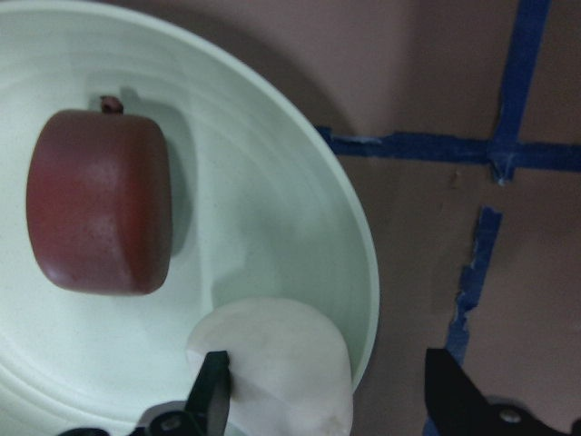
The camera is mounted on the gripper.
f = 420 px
Okay, the spot at pixel <112, 109> versus the spot at pixel <548, 352>: which one's closer to the camera? Reply in plain English. Answer: Going with the spot at pixel <112, 109>.
I want to know how far the spot at pixel <305, 203> is from the camera. Reply in plain English. Answer: Depth: 5.9 inches.
What's the depth to the spot at pixel <194, 186>? Reply in plain English. Answer: About 6.2 inches.
How far is the spot at pixel <305, 203> from the spot at pixel <112, 109>? Reply in plain English. Answer: About 2.8 inches, straight-line.
Distance, the spot at pixel <548, 352> to the spot at pixel <194, 186>? Reply in plain English. Answer: Straight line: 6.6 inches.
Depth reading at the spot at pixel <292, 279>? Reply in plain English. Answer: Looks like 6.6 inches.
What depth would a depth sensor at the camera report for the spot at pixel <436, 342>? Reply in plain English. Answer: About 7.3 inches from the camera.
Can you tell how far the spot at pixel <497, 350> is from the camera? Reply in plain English. Answer: Around 7.3 inches.
